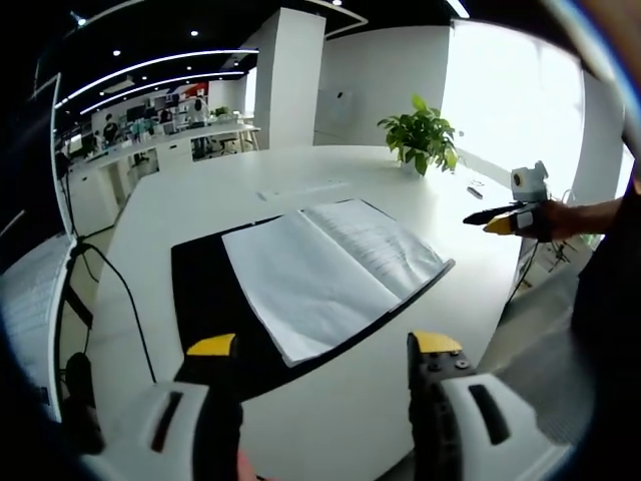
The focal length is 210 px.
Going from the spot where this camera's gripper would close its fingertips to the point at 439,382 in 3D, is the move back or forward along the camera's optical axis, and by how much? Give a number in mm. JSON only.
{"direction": "back", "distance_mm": 59}

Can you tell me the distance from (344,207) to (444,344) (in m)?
0.45

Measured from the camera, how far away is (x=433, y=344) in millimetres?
85

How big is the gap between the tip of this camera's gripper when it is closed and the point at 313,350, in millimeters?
132

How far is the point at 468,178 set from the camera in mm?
1118

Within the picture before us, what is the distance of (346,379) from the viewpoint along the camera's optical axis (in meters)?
0.20

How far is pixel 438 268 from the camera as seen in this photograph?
34.5 centimetres

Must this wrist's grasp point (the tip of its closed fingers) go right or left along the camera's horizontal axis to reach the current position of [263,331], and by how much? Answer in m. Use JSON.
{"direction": "left", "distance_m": 0.078}

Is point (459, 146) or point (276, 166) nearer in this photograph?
point (276, 166)

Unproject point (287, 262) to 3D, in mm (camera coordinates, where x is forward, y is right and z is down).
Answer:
(344, -59, 35)

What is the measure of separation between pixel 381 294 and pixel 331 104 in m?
3.63

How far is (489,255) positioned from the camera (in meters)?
0.42

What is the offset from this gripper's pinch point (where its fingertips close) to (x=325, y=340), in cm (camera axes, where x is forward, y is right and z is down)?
(12.2, -0.2, 6.3)

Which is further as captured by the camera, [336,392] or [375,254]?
[375,254]

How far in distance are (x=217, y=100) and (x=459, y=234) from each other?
24.412ft

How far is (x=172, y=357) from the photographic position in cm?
18.2

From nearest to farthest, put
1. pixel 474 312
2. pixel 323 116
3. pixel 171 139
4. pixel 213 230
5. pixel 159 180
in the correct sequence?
pixel 474 312
pixel 213 230
pixel 159 180
pixel 171 139
pixel 323 116

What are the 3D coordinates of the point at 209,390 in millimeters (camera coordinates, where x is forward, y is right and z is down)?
(53, -41, 54)

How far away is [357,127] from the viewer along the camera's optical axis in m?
2.95

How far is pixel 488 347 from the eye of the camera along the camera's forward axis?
22.0 cm

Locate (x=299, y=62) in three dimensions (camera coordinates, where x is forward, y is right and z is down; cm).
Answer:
(210.3, -32.0, -241.5)

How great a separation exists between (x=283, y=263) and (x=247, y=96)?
23.003ft

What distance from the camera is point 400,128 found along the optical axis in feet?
2.70

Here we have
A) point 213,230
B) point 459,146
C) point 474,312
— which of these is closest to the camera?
point 474,312

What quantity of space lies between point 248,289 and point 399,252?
27.3cm

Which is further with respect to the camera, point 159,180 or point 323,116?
point 323,116

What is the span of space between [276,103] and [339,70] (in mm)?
1445
